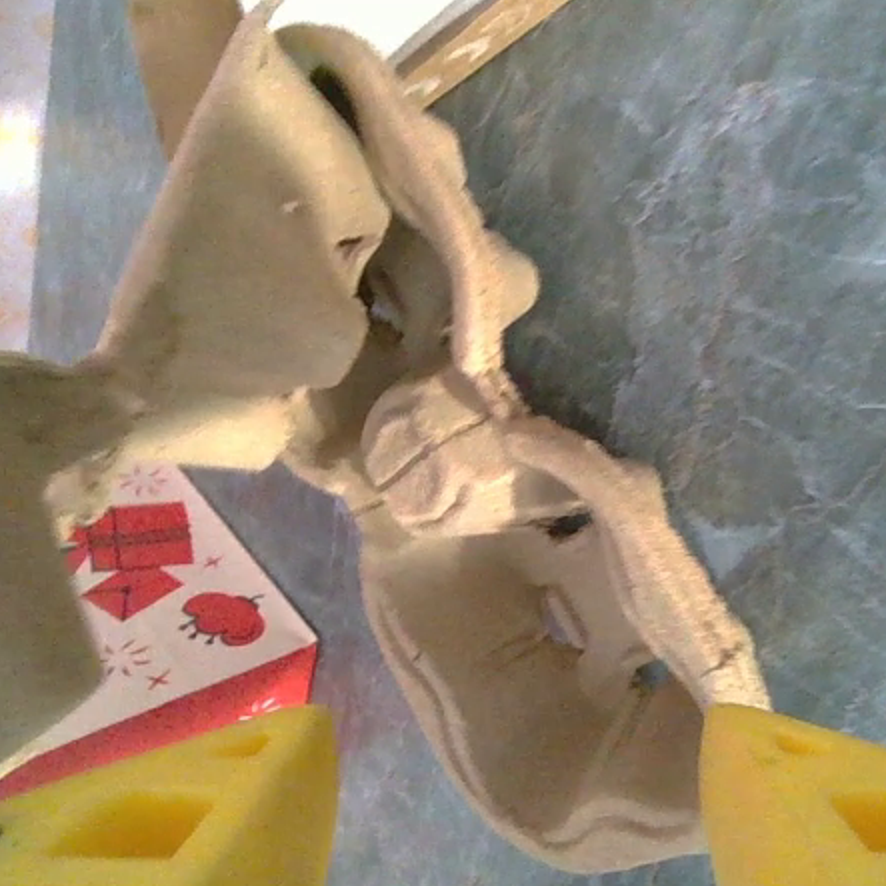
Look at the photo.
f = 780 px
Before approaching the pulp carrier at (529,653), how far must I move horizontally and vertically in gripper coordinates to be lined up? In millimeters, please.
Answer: The gripper should go 3 mm to the right and 76 mm down.
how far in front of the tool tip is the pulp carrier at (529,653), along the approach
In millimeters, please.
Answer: It's 104 mm.
